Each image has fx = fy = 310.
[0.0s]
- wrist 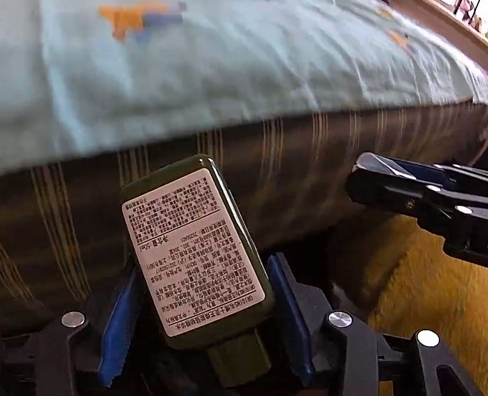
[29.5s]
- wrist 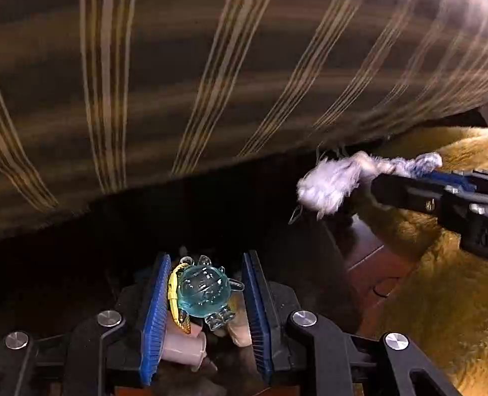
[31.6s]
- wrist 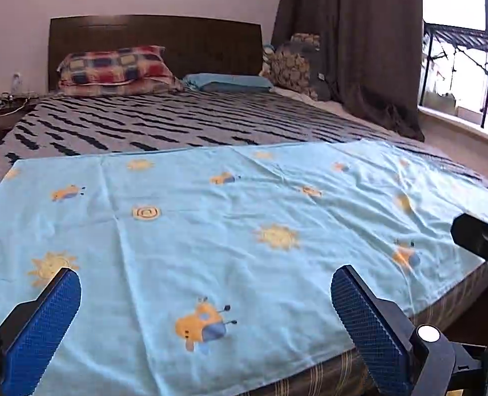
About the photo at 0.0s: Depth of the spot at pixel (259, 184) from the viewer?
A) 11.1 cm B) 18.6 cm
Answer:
B
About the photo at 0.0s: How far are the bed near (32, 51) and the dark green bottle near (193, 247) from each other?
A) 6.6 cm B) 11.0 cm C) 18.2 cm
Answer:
B
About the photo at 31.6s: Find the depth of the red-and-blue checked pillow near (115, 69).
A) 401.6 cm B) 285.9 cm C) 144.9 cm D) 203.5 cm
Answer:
C
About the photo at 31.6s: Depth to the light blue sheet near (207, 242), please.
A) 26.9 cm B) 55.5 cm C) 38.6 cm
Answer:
C
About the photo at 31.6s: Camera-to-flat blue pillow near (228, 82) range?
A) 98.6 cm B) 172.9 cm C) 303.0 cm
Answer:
B
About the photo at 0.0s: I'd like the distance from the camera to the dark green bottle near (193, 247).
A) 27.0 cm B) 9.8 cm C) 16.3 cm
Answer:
B
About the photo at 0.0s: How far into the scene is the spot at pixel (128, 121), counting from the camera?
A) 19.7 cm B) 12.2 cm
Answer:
B
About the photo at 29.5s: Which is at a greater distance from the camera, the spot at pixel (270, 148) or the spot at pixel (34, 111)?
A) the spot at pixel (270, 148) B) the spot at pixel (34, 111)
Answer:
A
